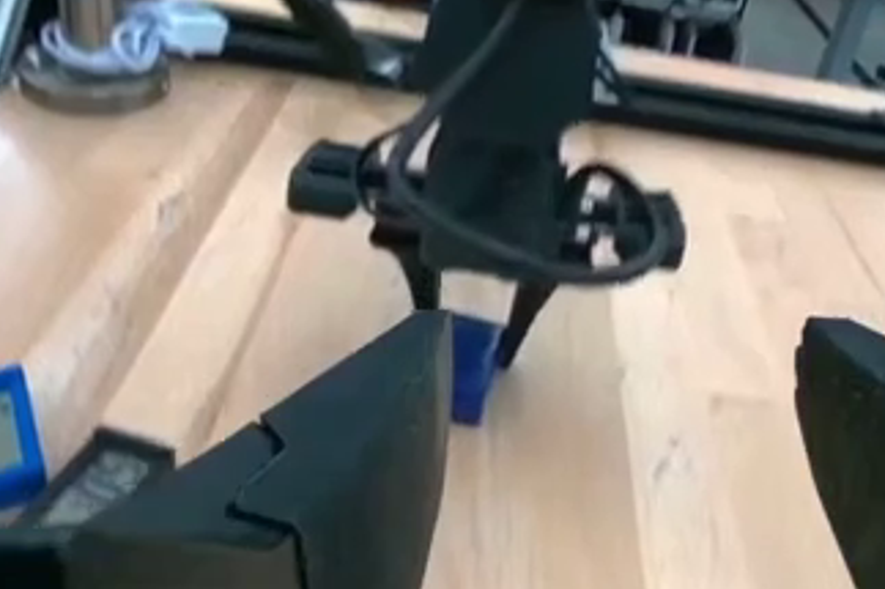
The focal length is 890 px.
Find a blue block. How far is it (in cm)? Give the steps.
Location: (472, 330)
Endpoints: (476, 319), (476, 423)
Size in the image = 423 - 319 = 104 px
Physical size ≈ 4.9 cm
Distance from the camera = focal length * physical size / size in the image = 890 * 4.9 / 104 = 41.9 cm
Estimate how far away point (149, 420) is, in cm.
38.2
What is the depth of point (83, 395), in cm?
38.6
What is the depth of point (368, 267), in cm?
50.4
